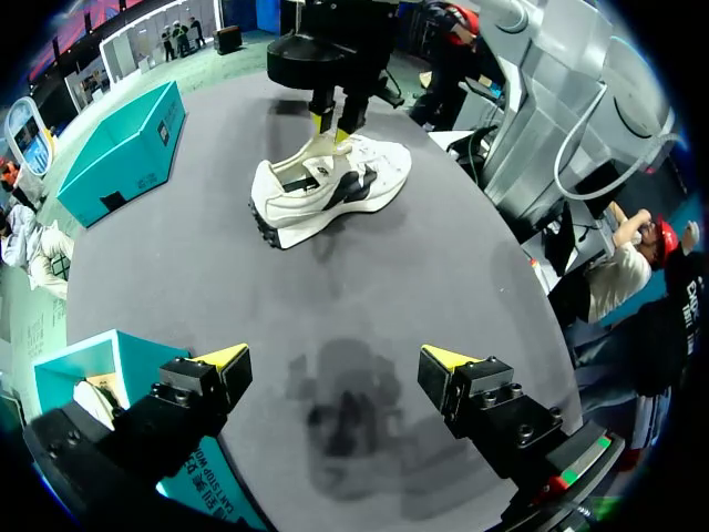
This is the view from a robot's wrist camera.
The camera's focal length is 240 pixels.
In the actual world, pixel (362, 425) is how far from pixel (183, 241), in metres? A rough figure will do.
About 0.38 metres.

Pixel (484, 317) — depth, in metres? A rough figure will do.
About 0.31 metres.

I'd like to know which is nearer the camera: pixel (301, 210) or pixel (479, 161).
Pixel (301, 210).

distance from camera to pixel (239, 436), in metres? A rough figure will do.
About 0.21 metres.

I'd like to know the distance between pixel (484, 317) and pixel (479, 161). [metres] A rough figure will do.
About 0.82 metres.

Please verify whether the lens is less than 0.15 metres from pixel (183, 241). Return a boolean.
False

